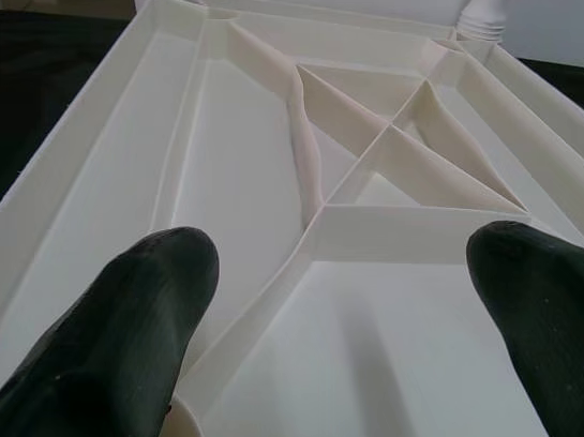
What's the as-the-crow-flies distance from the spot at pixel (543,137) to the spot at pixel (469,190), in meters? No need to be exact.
It comes to 0.11 meters.
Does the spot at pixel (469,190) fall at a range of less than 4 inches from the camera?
no
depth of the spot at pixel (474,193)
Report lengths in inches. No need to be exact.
I'd say 7 inches.
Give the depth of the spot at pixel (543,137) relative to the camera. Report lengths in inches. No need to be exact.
10 inches.
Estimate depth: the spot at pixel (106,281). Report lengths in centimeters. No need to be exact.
Around 7 centimeters.
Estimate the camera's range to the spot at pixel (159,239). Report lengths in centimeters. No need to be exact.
I'd say 9 centimeters.
